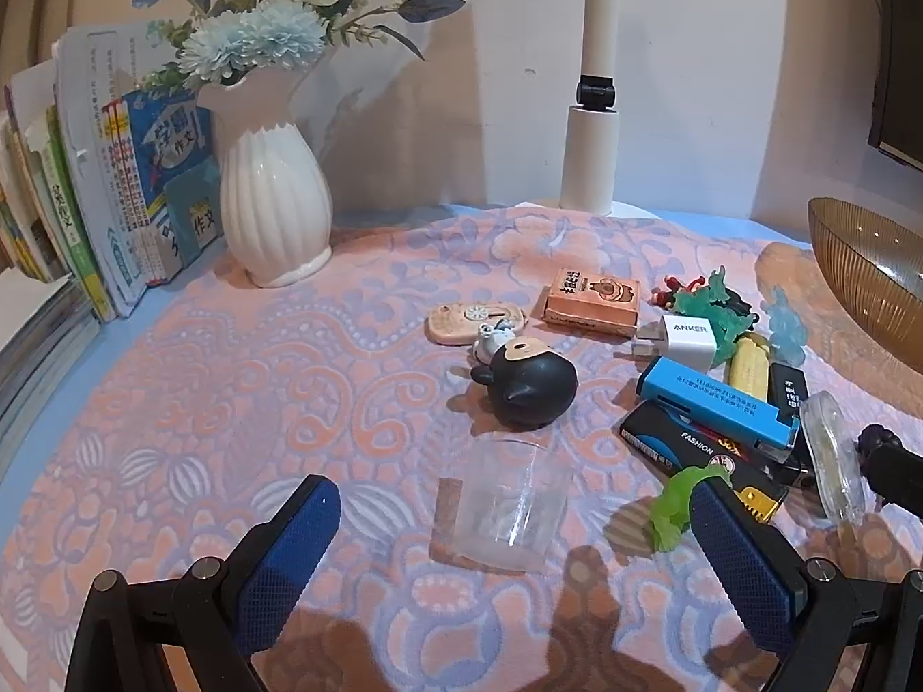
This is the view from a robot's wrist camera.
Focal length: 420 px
Does nudging the vase on its left side, as the camera sees it, move it farther or closer, relative to the charger?
Answer: closer
Suppose someone exchanges the positions of the charger and the vase; where would the vase sit relative to the charger in the photo, right or left?
Answer: right
To centre the patterned cloth at x=244, y=394 in a zoomed-in view, which direction should the image itself be dragged, right or left?
Answer: right
